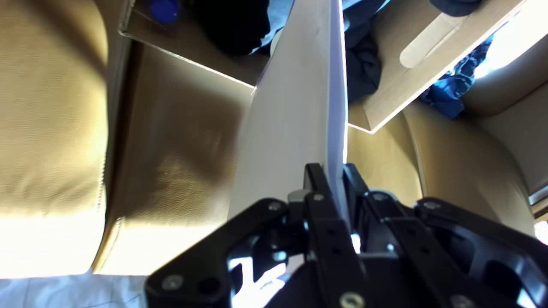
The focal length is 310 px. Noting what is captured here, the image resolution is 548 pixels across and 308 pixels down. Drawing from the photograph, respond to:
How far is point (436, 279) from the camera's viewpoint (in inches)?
2.99

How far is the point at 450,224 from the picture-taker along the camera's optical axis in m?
0.11

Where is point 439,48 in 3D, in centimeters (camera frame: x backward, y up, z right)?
(-42.8, 14.6, 22.3)

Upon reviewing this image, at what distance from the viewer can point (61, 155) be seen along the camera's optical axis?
323 mm

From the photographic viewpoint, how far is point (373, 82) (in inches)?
20.27

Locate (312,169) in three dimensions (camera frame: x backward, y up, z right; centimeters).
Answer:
(-15.9, -0.7, 1.9)

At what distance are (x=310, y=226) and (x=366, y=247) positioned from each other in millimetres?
40

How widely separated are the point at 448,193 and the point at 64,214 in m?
0.73

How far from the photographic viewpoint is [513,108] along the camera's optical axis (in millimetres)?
1005

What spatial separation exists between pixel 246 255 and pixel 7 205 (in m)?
0.32

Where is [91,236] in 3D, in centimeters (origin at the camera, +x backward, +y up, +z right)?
(-36.0, -9.3, -21.1)

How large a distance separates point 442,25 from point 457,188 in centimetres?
46.6

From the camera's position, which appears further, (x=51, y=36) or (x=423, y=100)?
(x=423, y=100)

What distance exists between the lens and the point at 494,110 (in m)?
1.05

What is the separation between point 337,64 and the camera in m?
0.17

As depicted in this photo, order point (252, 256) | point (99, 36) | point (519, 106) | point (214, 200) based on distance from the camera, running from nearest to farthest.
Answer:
point (252, 256) < point (99, 36) < point (214, 200) < point (519, 106)

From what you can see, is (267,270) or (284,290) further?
(267,270)

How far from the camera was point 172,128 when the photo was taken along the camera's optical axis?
0.42m

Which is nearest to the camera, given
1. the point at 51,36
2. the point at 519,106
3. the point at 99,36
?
the point at 51,36

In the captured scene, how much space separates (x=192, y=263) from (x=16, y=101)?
0.31 metres

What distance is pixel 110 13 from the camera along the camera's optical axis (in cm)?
38.8

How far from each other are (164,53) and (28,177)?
225 mm

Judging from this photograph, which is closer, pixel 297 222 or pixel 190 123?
pixel 297 222
